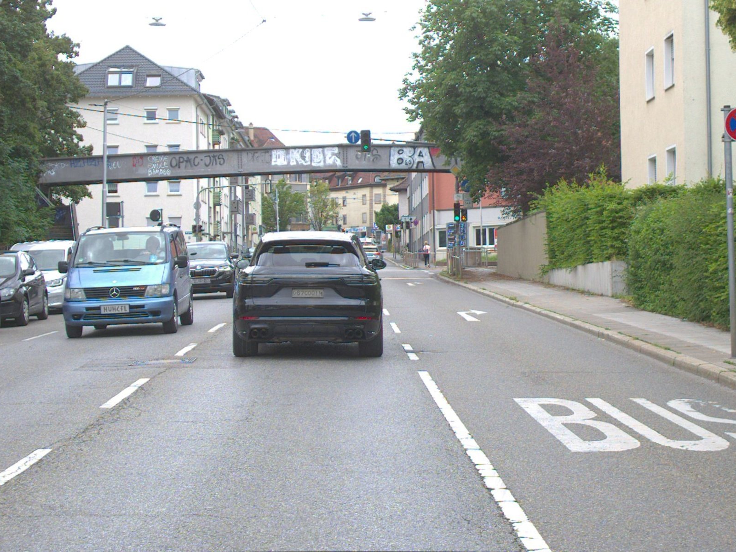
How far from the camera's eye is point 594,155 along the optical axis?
52.3 m

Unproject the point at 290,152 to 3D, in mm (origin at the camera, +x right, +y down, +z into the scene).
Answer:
(-3677, -5821, 75051)

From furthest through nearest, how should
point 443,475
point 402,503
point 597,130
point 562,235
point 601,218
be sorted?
point 597,130 > point 562,235 > point 601,218 > point 443,475 > point 402,503

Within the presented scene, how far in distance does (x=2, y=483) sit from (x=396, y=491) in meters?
2.45

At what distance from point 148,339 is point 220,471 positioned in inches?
608

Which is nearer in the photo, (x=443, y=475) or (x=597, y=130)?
(x=443, y=475)

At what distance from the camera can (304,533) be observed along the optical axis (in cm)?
830

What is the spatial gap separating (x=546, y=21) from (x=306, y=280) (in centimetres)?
3933

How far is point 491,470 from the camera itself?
1062 cm

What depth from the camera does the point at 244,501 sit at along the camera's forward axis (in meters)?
9.28

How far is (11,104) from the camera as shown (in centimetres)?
5310

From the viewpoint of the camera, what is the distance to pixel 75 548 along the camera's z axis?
7837 mm

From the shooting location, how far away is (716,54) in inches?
1540

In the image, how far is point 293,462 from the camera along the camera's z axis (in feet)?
36.1

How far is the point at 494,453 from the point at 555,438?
1.16 meters

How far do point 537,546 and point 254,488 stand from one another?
7.99 feet

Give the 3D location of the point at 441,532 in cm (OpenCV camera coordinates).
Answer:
(39, 136, 839)

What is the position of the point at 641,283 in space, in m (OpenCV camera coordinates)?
(5.41, 0.15, 31.26)

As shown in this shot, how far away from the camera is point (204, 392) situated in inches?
637

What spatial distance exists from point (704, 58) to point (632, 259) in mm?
5687

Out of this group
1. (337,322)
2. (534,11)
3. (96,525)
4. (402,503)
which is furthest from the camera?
(534,11)

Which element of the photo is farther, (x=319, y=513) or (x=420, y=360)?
(x=420, y=360)

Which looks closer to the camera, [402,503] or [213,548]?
[213,548]
